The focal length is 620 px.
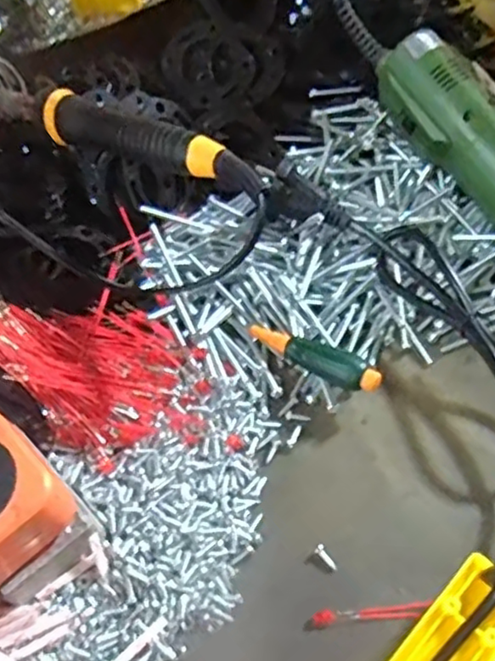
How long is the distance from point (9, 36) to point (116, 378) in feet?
0.755

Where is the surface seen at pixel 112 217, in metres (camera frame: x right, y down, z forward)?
(-0.075, -0.057, 0.378)

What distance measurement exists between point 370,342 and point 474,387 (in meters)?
0.062

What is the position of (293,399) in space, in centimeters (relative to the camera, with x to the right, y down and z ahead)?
(2.5, 4.0, 32.9)

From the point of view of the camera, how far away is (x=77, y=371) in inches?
12.32

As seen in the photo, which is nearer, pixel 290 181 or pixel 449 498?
pixel 449 498

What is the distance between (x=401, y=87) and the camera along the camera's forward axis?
0.379m

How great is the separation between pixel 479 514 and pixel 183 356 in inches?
6.75

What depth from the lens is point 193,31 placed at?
1.457ft

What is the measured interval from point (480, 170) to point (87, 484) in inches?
10.70

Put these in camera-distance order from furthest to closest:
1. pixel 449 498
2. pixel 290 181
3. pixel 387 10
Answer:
1. pixel 387 10
2. pixel 290 181
3. pixel 449 498

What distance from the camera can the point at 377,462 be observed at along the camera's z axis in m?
0.310

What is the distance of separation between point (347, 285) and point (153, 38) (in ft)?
0.679

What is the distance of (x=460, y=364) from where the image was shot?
0.340 metres

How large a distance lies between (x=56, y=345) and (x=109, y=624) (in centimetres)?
14.0

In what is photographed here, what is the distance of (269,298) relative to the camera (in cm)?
35.5

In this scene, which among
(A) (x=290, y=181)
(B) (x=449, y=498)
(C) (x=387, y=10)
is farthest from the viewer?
(C) (x=387, y=10)

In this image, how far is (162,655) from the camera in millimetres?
253

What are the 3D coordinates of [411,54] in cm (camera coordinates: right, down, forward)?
(9.2, -14.5, 38.1)

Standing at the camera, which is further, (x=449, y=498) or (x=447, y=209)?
(x=447, y=209)

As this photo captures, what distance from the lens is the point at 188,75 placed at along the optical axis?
0.440m

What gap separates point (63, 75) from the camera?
0.415 m
